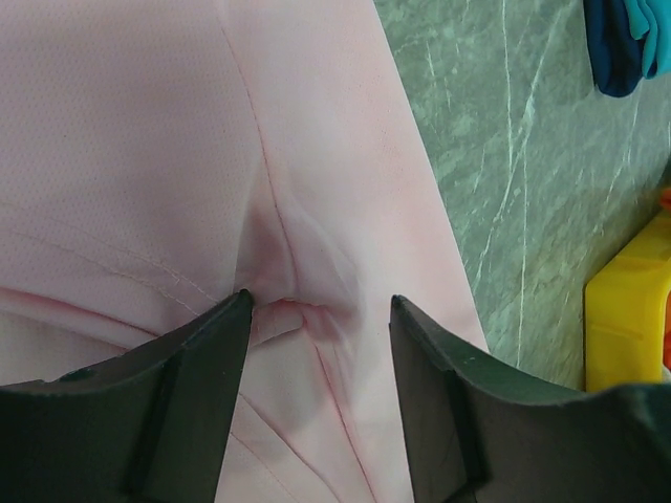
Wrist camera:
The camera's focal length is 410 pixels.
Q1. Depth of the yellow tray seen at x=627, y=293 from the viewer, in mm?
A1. Roughly 340 millimetres

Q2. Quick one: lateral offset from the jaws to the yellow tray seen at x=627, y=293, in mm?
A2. 251 millimetres right

